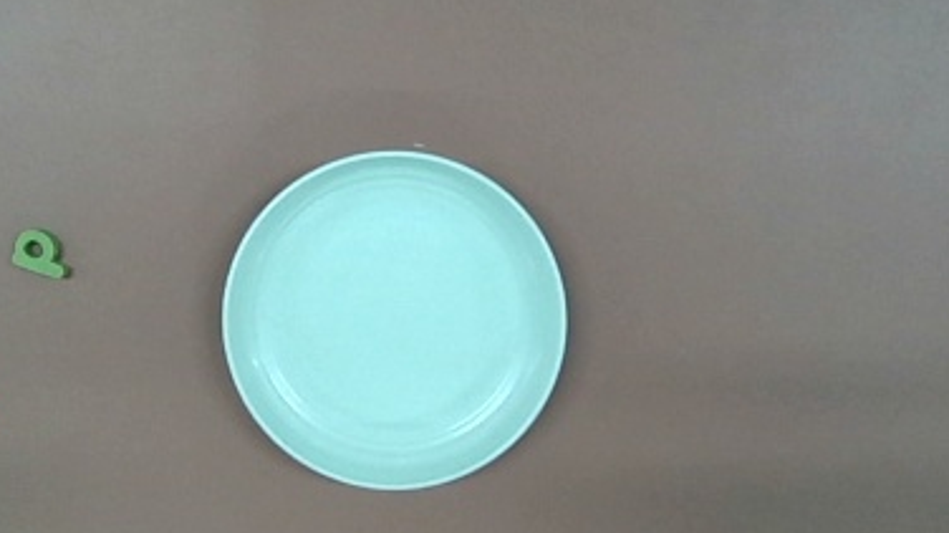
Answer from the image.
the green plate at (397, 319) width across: 19.9 centimetres
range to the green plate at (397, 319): 58.4 centimetres
